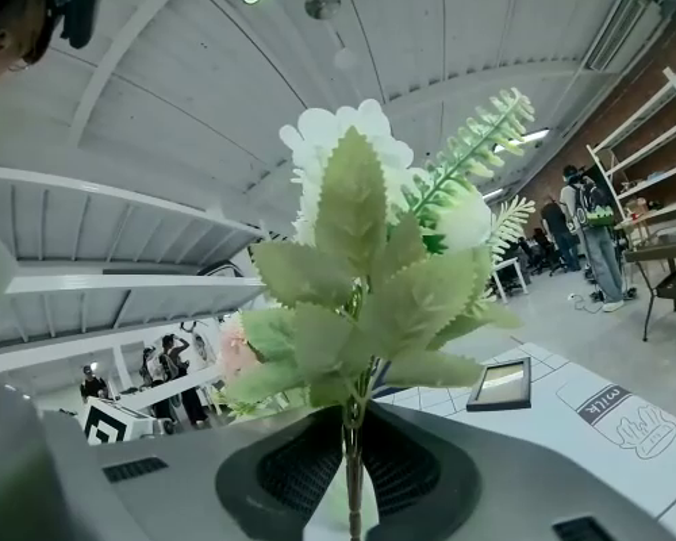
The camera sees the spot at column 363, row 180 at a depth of 3.4 inches.
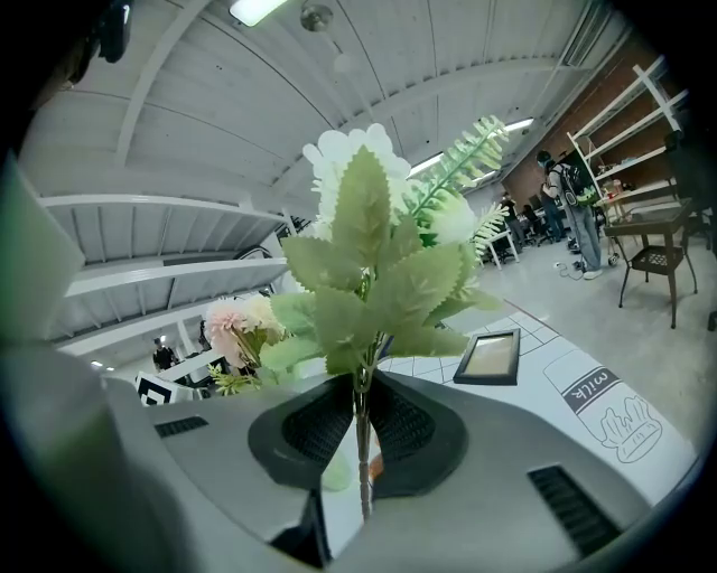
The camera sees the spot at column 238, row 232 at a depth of 47.3 inches.
